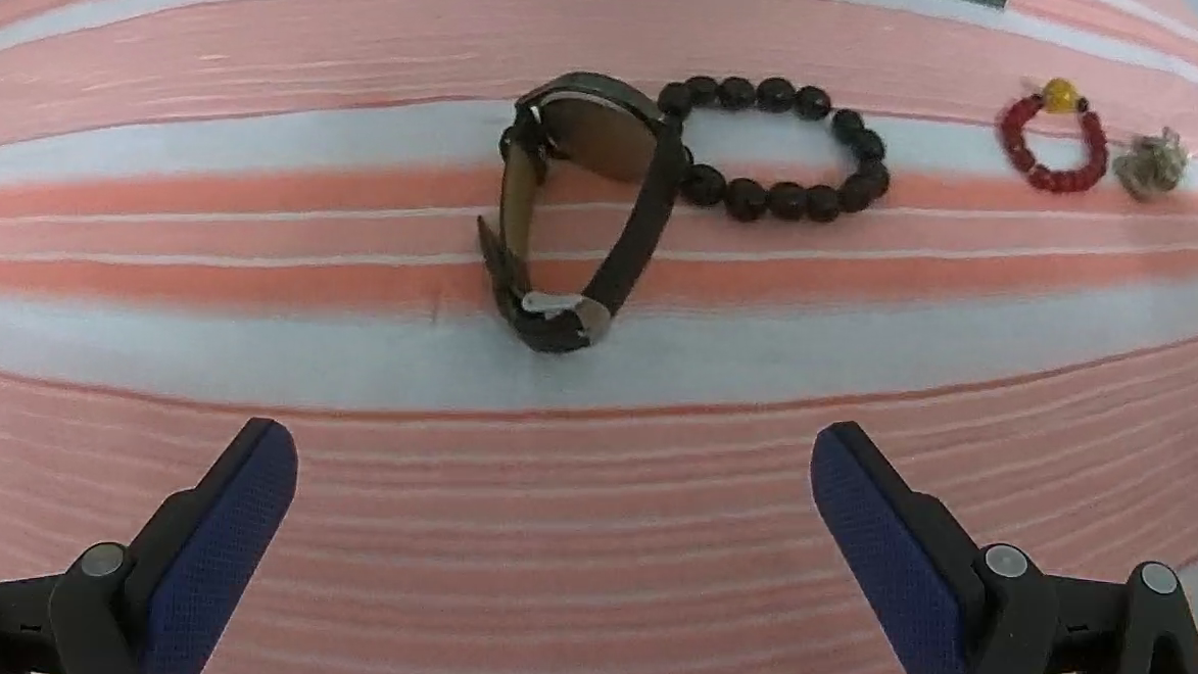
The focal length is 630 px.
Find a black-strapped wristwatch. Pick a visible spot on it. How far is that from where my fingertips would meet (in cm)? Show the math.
Where the fingertips would meet: pixel (548, 411), depth ≈ 13.1 cm
Black-strapped wristwatch: pixel (592, 122), depth ≈ 16.5 cm
Ahead = object depth - fingertip depth = 16.5 - 13.1 = 3.4 cm
Right of the fingertips ≈ 1.2 cm
Down from the fingertips ≈ -6.8 cm
Distance = sqrt(ahead^2 + right^2 + down^2) = sqrt(3.4^2 + 1.2^2 + (-6.8)^2) = 7.7 cm
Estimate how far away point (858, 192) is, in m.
0.174
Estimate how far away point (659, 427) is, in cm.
14.1
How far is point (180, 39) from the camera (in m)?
0.233
